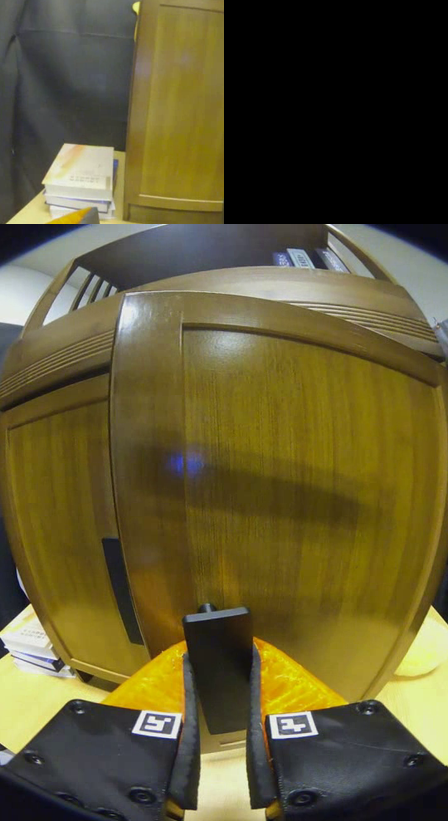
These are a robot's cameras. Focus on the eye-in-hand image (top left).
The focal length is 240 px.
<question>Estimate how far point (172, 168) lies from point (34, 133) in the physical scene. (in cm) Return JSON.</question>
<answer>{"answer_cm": 90.5}</answer>
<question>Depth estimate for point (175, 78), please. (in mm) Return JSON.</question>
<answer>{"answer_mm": 392}</answer>
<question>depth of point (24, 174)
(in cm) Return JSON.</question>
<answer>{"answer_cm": 118.6}</answer>
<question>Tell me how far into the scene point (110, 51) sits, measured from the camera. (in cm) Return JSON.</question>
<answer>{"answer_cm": 102.1}</answer>
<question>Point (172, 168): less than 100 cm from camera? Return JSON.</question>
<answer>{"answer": true}</answer>
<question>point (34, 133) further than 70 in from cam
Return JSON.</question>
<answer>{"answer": false}</answer>
